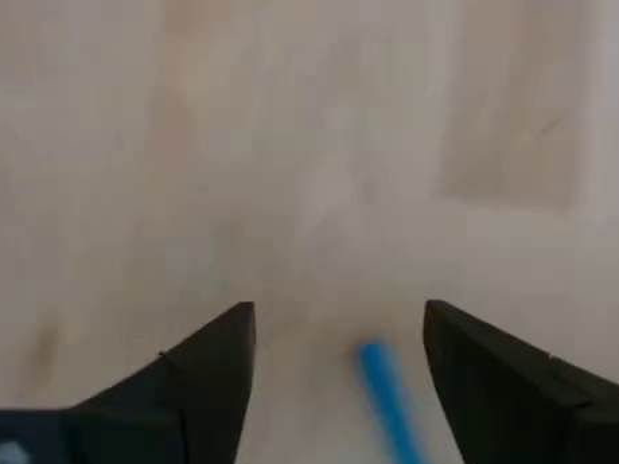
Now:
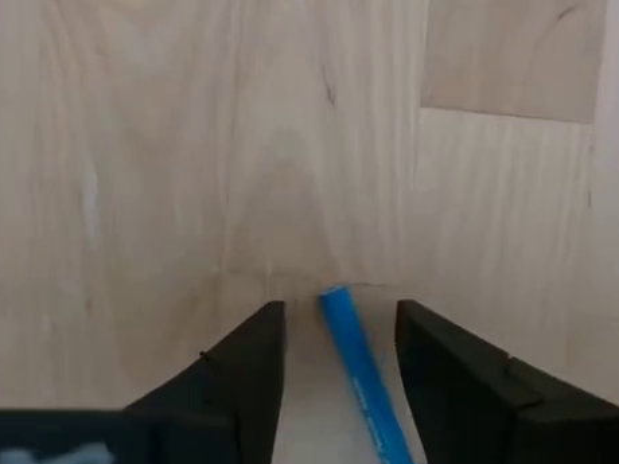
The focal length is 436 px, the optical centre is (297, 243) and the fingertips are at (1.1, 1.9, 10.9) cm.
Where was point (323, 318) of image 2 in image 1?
[359, 369]
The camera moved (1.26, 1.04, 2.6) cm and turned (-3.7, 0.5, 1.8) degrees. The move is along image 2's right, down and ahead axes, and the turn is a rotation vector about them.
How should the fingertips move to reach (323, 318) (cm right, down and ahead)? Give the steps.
Match in image 1: (359, 369)
Lens distortion: small
Corrected for the turn = (359, 369) rotated by (3.7, -0.5, -1.8) degrees = (358, 337)
Parallax in x = 358 − 323 = 35 px
Pixels from centre = 358 − 297 = 61 px
Depth = (focal length × move right − pixels from centre × move ahead) / parallax = (436 × 1.26 − 61 × 2.6) / 35 = (549.36 − 158.6) / 35 = 390.76 / 35 = 11.2 cm
Right of the camera = (x − centre x) × depth / focal length = (323 − 297) × 11.2 / 436 = 0.7 cm
Down from the camera = (y − centre y) × depth / focal length = (318 − 243) × 11.2 / 436 = 1.9 cm
Offset = (right, down, depth) − fingertips = (0.7, 1.9, 11.2) − (1.1, 1.9, 10.9) = (-0.4, 0.0, 0.3) cm
Would closing now pinch that exact spot? yes
